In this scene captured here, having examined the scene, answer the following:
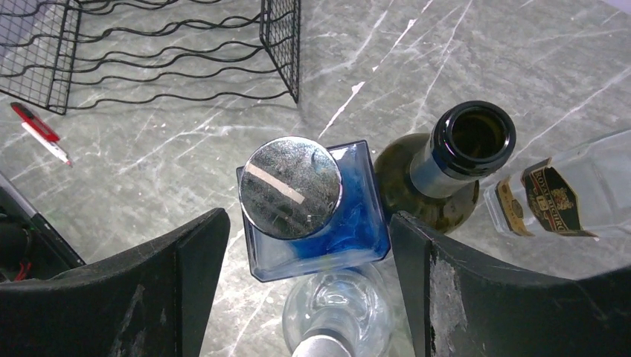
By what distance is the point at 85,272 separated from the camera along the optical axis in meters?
0.077

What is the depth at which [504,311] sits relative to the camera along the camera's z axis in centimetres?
5.7

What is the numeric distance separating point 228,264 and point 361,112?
262 mm

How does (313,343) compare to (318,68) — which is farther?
(318,68)

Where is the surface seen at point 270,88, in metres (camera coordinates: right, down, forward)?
(-0.071, -0.124, 0.453)

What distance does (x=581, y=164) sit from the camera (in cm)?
21.6

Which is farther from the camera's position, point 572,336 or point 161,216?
point 161,216

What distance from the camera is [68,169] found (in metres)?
0.470

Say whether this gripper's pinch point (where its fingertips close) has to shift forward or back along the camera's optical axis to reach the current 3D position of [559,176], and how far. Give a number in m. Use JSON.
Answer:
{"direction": "forward", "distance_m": 0.089}

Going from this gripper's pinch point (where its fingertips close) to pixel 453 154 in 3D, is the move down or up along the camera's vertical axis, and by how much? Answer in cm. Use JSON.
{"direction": "up", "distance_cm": 2.7}

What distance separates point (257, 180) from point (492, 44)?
0.444 metres

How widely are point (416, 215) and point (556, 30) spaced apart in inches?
15.41

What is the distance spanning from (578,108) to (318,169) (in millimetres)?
443

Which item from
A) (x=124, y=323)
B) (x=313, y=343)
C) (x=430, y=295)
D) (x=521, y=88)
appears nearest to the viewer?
(x=124, y=323)

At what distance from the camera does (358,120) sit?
0.429 metres

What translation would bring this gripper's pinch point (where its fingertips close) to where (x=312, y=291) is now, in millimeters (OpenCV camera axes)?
(-1, 71, 101)

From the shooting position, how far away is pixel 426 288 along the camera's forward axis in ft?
0.323

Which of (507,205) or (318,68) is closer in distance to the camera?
(507,205)

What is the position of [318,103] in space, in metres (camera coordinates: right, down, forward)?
(-0.004, -0.100, 0.440)

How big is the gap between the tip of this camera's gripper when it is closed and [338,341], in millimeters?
68

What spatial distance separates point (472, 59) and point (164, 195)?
0.454 meters

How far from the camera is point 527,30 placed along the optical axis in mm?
423

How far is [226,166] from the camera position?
0.439 meters

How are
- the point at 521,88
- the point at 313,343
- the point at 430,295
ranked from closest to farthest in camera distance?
the point at 430,295 → the point at 313,343 → the point at 521,88

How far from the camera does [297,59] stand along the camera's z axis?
0.455 m

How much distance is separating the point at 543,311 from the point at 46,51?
70.3 centimetres

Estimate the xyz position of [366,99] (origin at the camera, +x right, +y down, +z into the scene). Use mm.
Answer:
(60, -104, 433)
